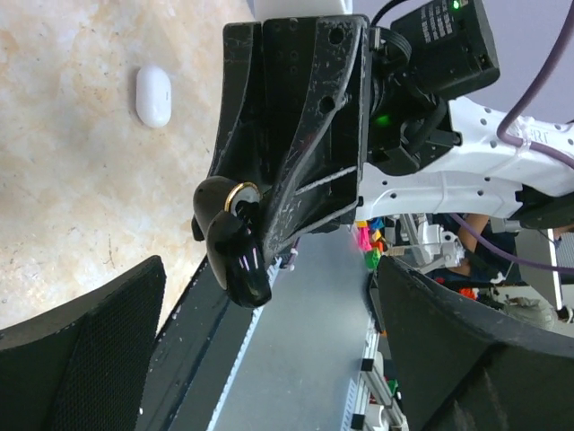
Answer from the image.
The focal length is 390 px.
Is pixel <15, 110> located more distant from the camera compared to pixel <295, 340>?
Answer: No
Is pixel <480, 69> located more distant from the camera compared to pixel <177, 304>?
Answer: No
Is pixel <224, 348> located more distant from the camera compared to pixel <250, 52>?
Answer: Yes
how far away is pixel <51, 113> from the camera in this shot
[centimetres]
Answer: 31.6
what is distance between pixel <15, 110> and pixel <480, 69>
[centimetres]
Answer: 33.4
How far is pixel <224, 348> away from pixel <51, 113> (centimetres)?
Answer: 31.3
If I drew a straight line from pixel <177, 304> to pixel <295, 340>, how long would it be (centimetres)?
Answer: 26.0
